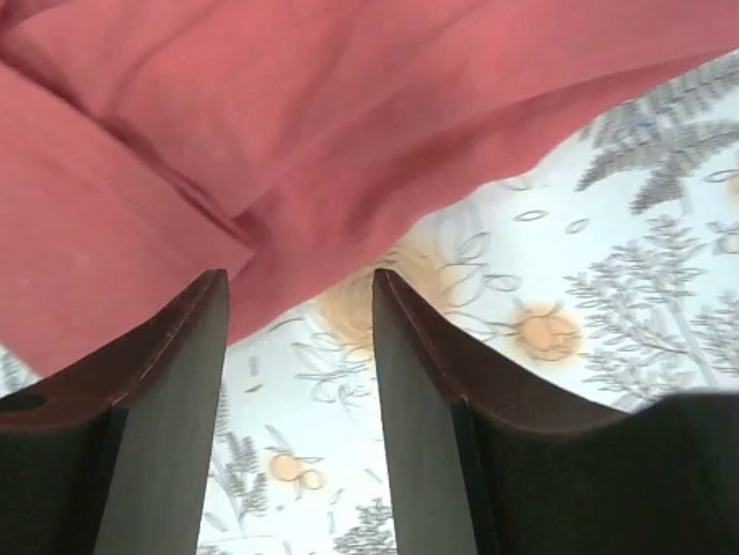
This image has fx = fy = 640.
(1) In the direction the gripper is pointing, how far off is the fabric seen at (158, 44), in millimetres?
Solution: 76 millimetres
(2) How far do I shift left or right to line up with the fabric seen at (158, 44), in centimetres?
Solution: 4.2 centimetres left
